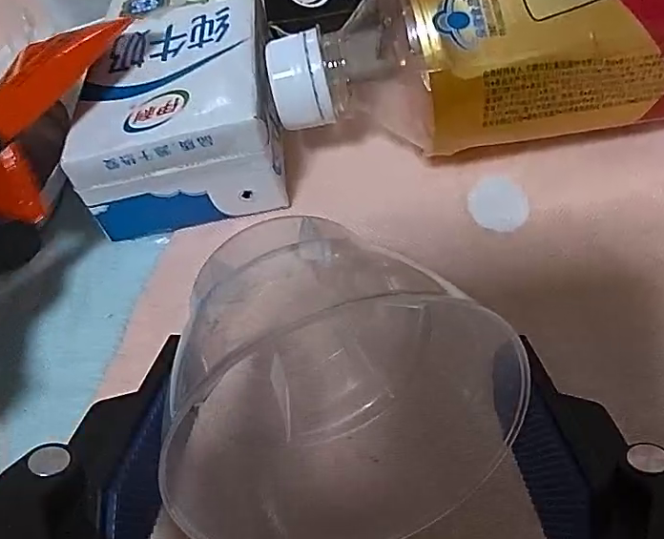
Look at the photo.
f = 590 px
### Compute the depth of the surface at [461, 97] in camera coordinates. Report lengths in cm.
15 cm.

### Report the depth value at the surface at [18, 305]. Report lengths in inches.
7 in.

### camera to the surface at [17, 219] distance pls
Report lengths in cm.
16 cm.

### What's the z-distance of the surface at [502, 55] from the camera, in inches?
6 in.

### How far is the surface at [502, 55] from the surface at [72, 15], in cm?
22 cm.

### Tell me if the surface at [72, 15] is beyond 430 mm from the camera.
No.

